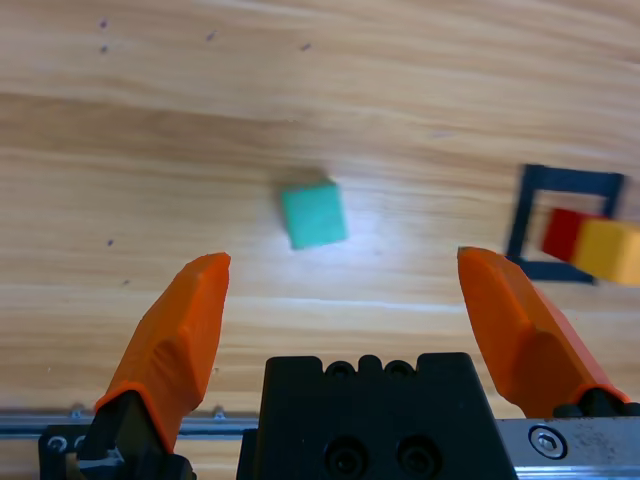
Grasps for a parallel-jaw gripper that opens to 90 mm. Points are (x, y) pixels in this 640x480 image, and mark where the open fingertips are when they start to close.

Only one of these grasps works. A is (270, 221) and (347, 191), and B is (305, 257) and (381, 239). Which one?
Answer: A

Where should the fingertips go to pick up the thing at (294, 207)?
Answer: [[270, 218], [350, 201]]

